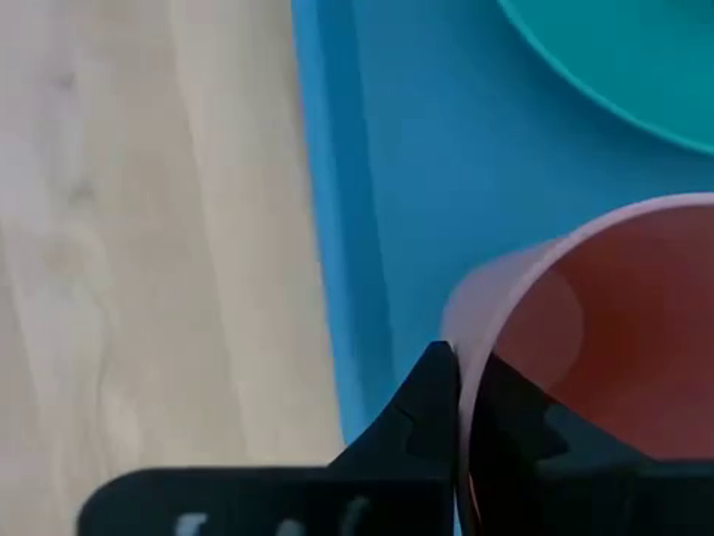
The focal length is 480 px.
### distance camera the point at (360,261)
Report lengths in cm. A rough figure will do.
19

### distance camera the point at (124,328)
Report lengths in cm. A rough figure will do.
22

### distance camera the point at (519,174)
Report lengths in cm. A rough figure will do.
18

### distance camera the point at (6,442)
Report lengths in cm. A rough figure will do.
23

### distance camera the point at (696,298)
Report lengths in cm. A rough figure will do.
11

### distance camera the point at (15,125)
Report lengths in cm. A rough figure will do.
22

